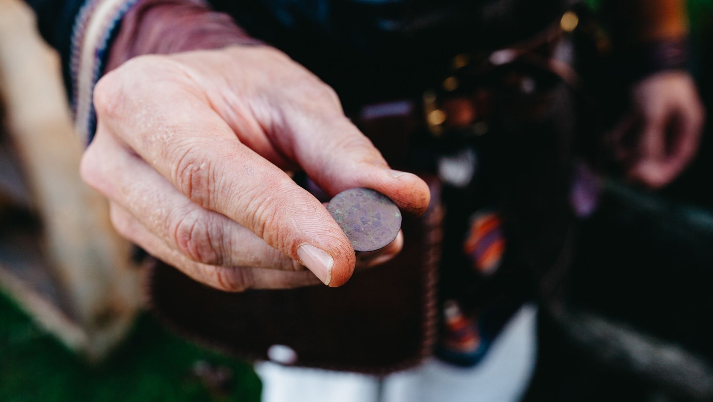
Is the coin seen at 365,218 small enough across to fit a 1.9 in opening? yes
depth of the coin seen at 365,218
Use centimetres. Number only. 17.9
